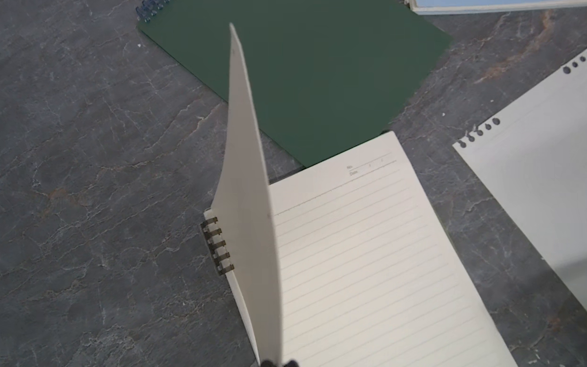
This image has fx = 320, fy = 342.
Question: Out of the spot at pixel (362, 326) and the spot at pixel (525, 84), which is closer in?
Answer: The spot at pixel (362, 326).

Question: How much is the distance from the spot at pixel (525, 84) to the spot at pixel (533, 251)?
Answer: Around 15 cm.

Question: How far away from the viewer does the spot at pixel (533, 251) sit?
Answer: Around 27 cm.

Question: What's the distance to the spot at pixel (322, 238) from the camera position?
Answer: Around 27 cm.

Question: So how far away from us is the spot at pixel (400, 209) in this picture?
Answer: Around 28 cm.

